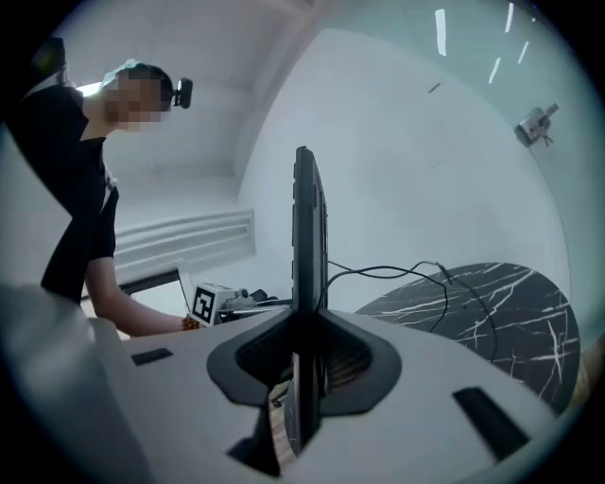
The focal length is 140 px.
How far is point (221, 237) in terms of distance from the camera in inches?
72.41

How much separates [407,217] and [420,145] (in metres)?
0.348

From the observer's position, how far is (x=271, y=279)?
1.804 meters

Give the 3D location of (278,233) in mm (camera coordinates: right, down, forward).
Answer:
(-278, -67, 1436)

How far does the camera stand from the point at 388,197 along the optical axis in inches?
25.41

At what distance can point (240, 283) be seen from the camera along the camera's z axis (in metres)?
1.750

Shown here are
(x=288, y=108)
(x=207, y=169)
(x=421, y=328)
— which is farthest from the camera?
(x=207, y=169)

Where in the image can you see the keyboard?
[307,227]

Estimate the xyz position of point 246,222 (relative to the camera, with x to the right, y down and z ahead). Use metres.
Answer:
(-0.828, -0.249, 1.896)

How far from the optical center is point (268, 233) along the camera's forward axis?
5.184 ft

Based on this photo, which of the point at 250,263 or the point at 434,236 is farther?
the point at 250,263

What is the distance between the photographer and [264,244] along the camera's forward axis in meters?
1.727

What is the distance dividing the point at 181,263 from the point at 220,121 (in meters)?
2.069

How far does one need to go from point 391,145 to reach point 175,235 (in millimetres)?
2089

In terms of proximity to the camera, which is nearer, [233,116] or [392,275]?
[392,275]

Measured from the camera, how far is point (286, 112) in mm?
960

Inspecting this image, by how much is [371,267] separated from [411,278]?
0.754 feet

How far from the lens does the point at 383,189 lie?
0.655 metres
